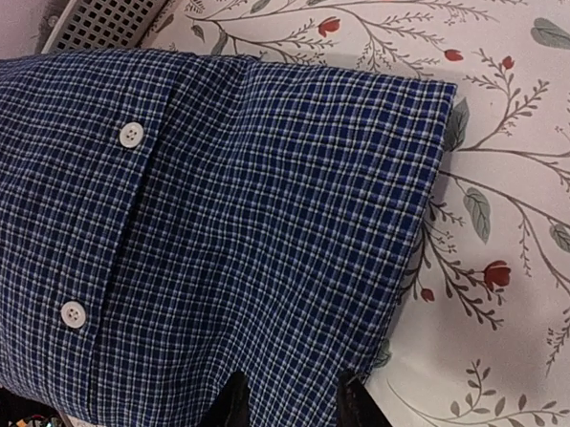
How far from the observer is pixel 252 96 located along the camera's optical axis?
158mm

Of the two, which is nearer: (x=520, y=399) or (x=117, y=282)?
(x=520, y=399)

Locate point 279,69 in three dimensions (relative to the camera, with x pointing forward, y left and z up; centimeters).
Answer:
(15.3, 0.3, 7.2)

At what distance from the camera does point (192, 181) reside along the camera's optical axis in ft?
0.51

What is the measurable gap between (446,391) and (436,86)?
0.408 ft

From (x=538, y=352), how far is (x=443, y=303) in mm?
47

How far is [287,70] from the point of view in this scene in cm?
15.0

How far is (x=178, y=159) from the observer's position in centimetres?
15.2

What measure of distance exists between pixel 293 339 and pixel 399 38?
0.16 m

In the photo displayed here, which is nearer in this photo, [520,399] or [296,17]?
[520,399]

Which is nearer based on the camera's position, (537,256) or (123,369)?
(537,256)

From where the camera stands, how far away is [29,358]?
116mm

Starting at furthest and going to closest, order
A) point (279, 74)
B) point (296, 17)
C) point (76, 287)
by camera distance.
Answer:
1. point (296, 17)
2. point (279, 74)
3. point (76, 287)

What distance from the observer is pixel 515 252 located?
106 millimetres

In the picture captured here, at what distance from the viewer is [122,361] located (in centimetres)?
13.4

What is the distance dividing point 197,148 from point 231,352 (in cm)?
10.5

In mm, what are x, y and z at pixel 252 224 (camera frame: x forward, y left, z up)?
(152, 15, -5)

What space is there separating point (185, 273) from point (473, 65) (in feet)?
0.57

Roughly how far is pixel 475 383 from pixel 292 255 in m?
0.10

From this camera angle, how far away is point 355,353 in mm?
120

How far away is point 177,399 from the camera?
14.8 cm

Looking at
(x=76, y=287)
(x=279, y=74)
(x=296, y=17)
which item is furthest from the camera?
(x=296, y=17)

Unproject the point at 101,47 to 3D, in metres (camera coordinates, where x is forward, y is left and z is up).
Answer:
(0.284, 0.198, 0.180)
